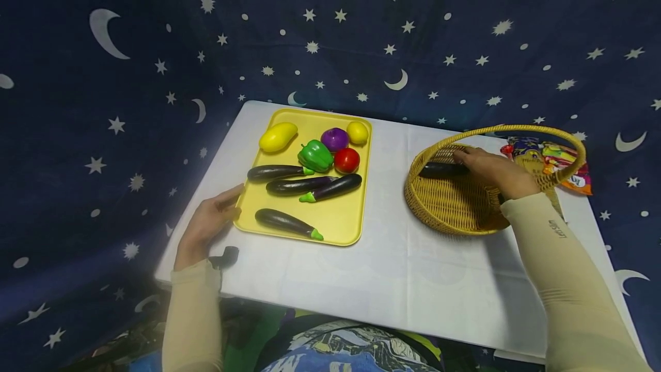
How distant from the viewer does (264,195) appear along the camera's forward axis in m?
0.588

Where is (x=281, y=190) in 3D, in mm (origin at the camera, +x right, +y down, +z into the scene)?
(-115, 11, 594)

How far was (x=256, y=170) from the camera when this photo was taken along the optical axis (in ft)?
1.988

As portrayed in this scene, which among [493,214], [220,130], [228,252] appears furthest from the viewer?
[220,130]

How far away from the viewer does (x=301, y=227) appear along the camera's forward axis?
544 millimetres

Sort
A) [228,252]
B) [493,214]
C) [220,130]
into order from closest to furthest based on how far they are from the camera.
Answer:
[228,252]
[493,214]
[220,130]

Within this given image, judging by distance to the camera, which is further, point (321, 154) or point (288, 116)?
point (288, 116)

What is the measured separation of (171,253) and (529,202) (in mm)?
732

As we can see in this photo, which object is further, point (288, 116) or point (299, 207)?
point (288, 116)

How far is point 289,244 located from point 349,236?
0.140m

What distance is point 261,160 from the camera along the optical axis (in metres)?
0.663

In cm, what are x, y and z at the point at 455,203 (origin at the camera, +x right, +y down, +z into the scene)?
(31.9, 4.8, 60.7)

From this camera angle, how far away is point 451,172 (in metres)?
0.615

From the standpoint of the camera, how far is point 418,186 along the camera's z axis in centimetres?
63.1

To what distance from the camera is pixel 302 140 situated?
70.3 centimetres

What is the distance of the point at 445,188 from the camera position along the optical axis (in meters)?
0.623

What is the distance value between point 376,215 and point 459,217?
7.98 inches

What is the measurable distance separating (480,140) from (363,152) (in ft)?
1.215

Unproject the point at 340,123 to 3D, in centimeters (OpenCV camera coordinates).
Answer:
(3.5, -20.2, 70.0)

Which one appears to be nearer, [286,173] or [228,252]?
[228,252]

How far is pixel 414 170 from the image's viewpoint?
524 millimetres

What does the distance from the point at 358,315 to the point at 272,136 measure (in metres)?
0.510

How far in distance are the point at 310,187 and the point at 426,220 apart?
285 mm
